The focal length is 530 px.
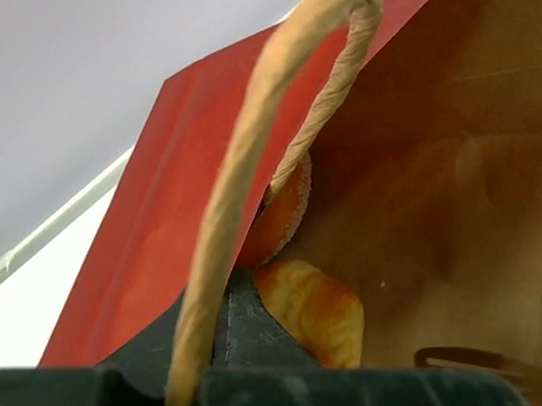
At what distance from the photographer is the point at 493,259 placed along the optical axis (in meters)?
0.301

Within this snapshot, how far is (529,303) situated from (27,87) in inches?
16.89

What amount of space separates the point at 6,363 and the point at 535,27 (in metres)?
0.500

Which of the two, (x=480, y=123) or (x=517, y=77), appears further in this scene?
(x=480, y=123)

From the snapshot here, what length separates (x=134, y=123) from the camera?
544 millimetres

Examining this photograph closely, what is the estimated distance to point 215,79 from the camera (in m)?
0.277

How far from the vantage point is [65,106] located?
1.620 ft

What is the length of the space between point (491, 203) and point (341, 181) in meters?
0.090

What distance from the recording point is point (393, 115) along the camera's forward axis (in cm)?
29.7

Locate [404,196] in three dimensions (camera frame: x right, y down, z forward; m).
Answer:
(0.083, -0.004, 0.332)

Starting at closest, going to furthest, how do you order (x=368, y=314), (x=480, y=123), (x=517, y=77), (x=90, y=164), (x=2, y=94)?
1. (x=517, y=77)
2. (x=480, y=123)
3. (x=368, y=314)
4. (x=2, y=94)
5. (x=90, y=164)

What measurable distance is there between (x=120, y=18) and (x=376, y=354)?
354 millimetres

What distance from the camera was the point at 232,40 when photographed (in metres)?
0.530

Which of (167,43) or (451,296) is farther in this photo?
(167,43)

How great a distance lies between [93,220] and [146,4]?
0.212m

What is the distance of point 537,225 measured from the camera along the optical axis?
29.3cm

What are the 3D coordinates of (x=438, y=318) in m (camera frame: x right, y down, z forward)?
(0.096, 0.066, 0.305)

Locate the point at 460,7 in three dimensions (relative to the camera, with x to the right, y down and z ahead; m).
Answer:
(0.072, -0.074, 0.203)

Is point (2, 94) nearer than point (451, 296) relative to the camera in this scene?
No

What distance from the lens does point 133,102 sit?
0.525 meters

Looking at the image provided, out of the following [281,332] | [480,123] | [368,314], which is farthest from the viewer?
[368,314]

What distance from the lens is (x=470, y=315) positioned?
297mm

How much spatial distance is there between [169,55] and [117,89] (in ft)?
0.198
